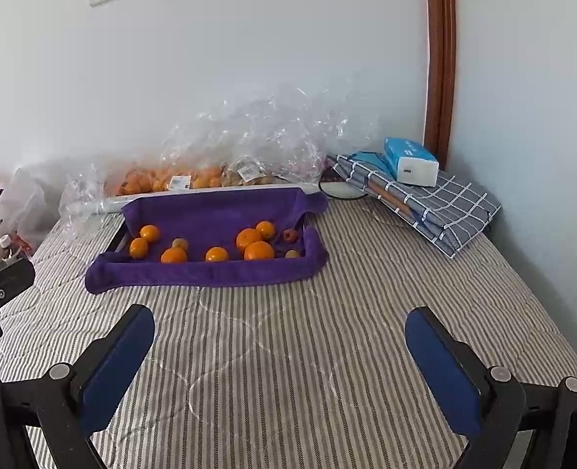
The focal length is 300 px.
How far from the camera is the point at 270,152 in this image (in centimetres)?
62.2

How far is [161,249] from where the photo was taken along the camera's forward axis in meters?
0.479

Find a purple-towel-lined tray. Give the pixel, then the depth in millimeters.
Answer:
(205,270), 407 millimeters

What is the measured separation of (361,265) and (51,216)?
2.569 ft

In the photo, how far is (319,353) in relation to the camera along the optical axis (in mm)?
327

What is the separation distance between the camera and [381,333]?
13.51 inches

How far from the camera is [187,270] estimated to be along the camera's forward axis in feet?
1.335

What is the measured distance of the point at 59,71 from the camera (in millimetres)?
519

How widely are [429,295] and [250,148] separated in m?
0.460

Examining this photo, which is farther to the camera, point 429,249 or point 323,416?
point 429,249

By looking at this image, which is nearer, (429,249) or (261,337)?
(261,337)

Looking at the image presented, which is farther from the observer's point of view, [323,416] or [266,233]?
[266,233]

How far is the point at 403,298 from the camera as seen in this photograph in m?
0.390

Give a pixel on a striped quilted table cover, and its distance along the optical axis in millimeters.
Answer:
(274, 379), 301 millimeters

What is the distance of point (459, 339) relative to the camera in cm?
32.1

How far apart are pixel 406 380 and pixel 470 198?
41.4 cm

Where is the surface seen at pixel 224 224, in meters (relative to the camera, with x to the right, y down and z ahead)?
(-0.114, -0.018, 0.531)

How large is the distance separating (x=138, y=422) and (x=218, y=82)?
2.163 feet

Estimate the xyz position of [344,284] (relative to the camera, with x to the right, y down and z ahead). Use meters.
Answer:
(0.079, 0.070, 0.416)
